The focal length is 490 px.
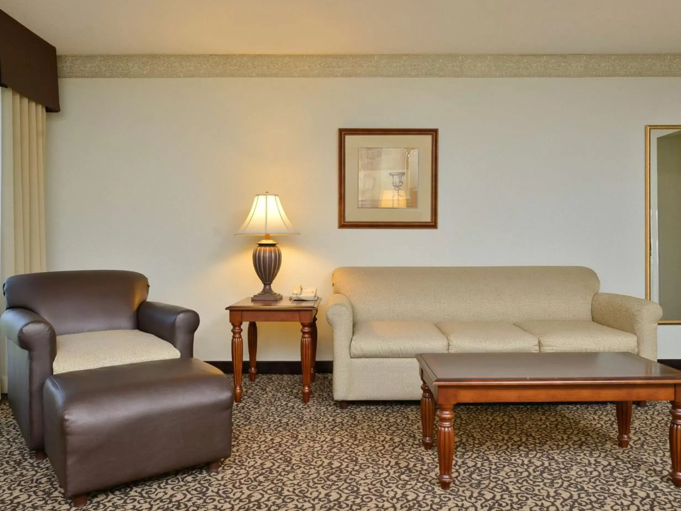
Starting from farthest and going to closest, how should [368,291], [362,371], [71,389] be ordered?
1. [368,291]
2. [362,371]
3. [71,389]

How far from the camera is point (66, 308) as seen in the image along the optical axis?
2893mm

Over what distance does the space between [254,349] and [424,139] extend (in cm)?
223

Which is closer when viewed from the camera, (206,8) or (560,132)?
(206,8)

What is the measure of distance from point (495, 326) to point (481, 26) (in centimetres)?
215

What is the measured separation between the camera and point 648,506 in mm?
1949

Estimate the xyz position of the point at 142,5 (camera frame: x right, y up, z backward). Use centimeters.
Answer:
(-128, 163, -316)

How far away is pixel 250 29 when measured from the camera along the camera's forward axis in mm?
3539

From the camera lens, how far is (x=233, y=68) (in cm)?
409

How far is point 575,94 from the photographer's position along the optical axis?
4087 mm

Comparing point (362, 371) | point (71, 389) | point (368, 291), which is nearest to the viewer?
point (71, 389)

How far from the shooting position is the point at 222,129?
4.12 meters

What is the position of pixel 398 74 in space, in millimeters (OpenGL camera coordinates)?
(494, 1528, -4080)

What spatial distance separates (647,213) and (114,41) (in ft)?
15.0

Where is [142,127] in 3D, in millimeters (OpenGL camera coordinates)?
(-1671, 1079, -4116)

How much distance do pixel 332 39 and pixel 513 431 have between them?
3.02m

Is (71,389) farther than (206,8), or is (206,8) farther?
(206,8)

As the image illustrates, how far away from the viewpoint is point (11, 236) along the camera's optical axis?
3.51m

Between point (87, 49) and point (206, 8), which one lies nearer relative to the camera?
point (206, 8)

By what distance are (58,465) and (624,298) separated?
349 cm

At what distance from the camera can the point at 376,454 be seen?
97.3 inches

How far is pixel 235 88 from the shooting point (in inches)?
162

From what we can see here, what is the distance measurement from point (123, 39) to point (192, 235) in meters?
1.59
